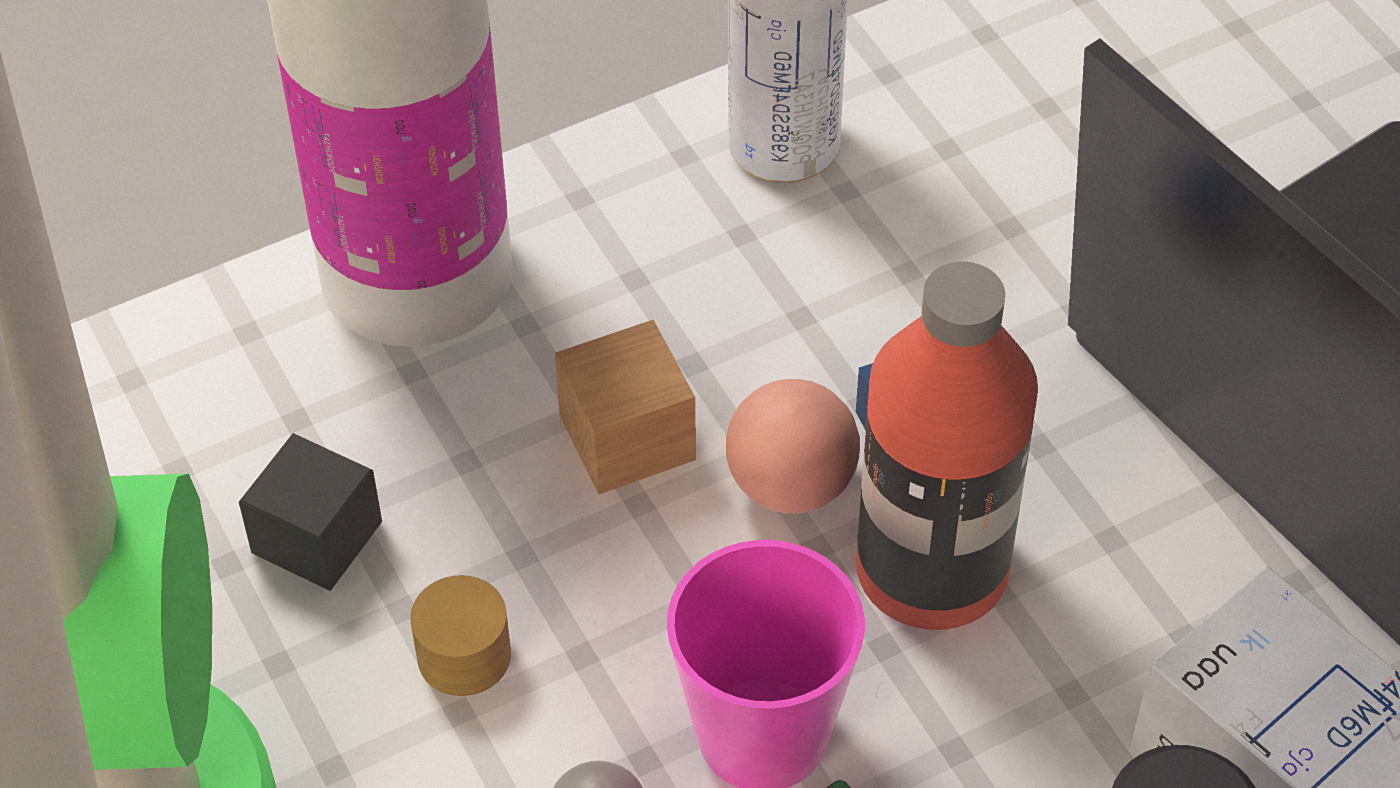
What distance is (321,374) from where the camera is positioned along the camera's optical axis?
118.6 centimetres

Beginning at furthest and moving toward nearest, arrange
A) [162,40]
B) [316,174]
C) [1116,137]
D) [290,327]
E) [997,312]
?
[162,40], [290,327], [316,174], [1116,137], [997,312]

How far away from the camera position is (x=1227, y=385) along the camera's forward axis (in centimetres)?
109.3

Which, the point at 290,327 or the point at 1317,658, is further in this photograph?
the point at 290,327

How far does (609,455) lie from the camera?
3.696 ft

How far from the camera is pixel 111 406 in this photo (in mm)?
1175

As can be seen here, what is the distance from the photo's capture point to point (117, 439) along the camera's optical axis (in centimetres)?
116.5

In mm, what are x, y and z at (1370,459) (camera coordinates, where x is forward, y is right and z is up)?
(1028, 258, -25)

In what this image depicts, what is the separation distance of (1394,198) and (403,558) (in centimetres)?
48.3

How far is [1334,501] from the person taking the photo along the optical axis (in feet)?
3.517

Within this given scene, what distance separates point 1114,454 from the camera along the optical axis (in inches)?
45.56

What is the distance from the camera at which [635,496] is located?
114.5 cm

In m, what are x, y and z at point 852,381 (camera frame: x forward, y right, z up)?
(1.182, 0.067, 0.006)

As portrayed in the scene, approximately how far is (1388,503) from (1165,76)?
325mm

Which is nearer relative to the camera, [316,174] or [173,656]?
[173,656]

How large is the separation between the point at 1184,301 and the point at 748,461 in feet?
0.621

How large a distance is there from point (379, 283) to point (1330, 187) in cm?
43.9

